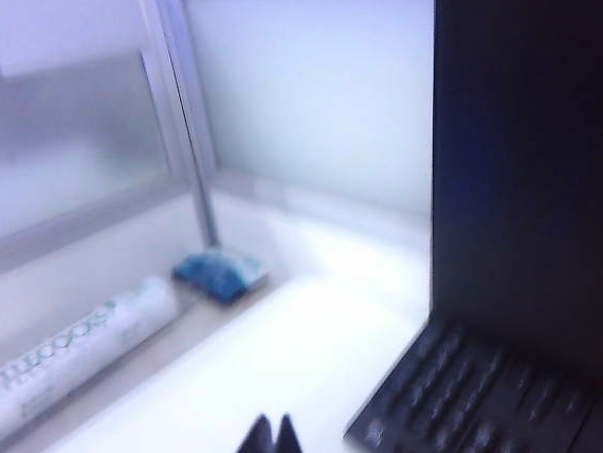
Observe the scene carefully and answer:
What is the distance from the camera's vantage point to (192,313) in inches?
28.03

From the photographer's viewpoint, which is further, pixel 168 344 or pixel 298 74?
pixel 168 344

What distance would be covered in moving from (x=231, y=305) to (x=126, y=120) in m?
0.301

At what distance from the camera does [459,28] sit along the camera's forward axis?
313mm

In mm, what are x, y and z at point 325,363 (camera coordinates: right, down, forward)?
(25, 145, 505)

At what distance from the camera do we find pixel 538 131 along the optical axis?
11.98 inches

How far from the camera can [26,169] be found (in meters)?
0.608

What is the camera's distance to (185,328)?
26.89 inches

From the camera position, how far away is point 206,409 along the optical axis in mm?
472

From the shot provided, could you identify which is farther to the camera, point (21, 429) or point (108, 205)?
point (108, 205)

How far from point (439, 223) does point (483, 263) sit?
0.047 m

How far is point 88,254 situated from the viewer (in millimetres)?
674

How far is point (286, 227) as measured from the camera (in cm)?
67.6

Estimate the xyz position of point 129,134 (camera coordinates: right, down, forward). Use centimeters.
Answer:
(-24.3, -12.9, 69.8)

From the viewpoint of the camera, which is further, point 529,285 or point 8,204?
point 8,204

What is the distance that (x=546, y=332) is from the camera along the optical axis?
1.193 feet

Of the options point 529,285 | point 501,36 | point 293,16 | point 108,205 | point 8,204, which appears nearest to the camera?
point 501,36

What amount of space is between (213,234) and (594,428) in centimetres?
61.5

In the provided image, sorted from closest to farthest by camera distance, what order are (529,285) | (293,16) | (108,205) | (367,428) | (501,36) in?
(501,36), (529,285), (367,428), (293,16), (108,205)

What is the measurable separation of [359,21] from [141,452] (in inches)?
17.85

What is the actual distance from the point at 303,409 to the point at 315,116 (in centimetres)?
32.6

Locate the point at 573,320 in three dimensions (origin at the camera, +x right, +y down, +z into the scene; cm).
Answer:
(19.8, 6.8, 34.2)

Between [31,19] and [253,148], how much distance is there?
29.2 cm
